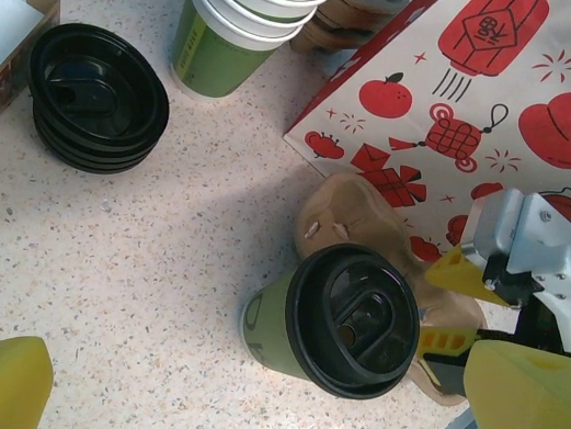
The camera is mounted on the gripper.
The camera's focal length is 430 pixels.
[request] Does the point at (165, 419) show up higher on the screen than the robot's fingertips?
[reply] No
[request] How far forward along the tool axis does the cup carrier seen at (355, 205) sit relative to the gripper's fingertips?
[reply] ~27.4 centimeters
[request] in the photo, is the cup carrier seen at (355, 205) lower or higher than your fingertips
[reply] Higher
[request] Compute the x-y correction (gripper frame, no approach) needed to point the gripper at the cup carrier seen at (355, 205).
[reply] Right: 8.7 centimeters; down: 10.3 centimeters
